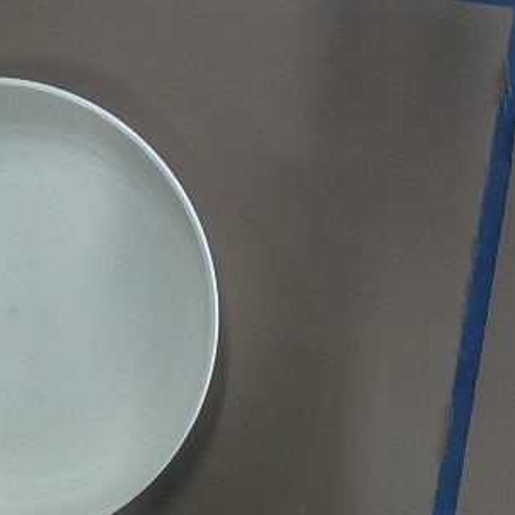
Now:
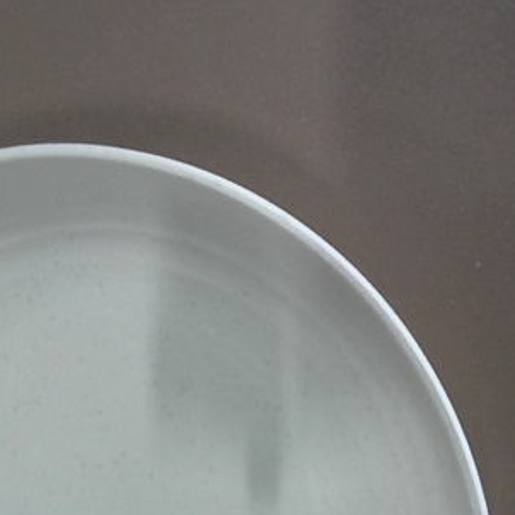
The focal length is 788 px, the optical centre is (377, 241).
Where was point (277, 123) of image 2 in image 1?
[149, 87]
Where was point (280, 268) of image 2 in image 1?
[136, 168]
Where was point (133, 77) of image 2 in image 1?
[71, 47]
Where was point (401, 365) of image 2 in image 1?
[193, 230]
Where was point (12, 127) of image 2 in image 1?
out of view
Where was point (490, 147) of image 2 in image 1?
[265, 121]
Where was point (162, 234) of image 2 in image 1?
[73, 139]
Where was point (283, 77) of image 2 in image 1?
[157, 62]
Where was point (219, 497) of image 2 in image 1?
[85, 292]
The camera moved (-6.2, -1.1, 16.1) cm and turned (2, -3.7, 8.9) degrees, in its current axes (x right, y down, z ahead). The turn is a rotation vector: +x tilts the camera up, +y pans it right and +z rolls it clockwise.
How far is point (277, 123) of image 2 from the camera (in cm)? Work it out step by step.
Match in image 1: (149, 87)
Lens distortion: small
Without the rotation = (149, 87) rotated by (-2, 3.7, -8.9) degrees = (186, 150)
Shift in x = 186 - 277 = -91 px
Pixels from centre = 186 - 377 = -191 px
Depth = (focal length * move right - pixels from centre * move ahead) / shift = (788 * (-6.2) - (-191) * 16.1) / (-91) = (-4885.6 - (-3075.1)) / (-91) = -1810.5 / (-91) = 19.9 cm
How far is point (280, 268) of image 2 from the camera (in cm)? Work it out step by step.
Match in image 1: (136, 168)
Lens distortion: small
Without the rotation = (136, 168) rotated by (-2, 3.7, -8.9) degrees = (185, 230)
Shift in x = 185 - 280 = -95 px
Pixels from centre = 185 - 377 = -192 px
Depth = (focal length * move right - pixels from centre * move ahead) / shift = (788 * (-6.2) - (-192) * 16.1) / (-95) = (-4885.6 - (-3091.2)) / (-95) = -1794.4 / (-95) = 18.9 cm
